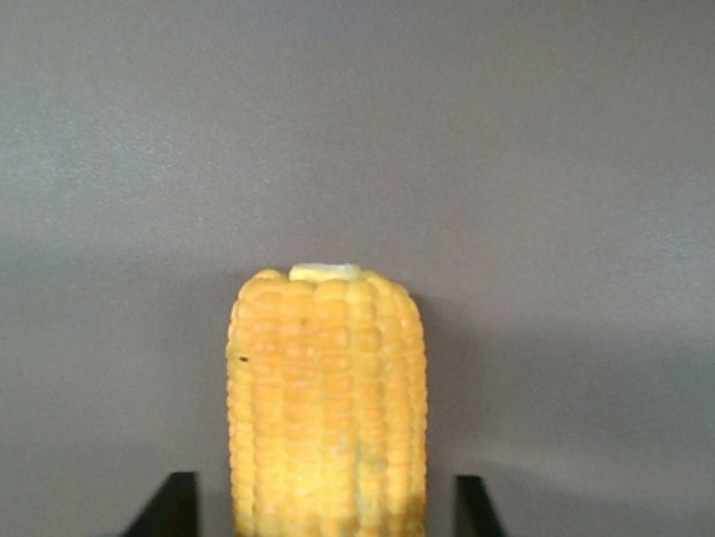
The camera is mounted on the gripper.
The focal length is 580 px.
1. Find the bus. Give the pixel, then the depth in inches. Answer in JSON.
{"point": null, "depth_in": null}
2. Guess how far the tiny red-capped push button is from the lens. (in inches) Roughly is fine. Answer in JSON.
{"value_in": null}
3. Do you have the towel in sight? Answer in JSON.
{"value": false}
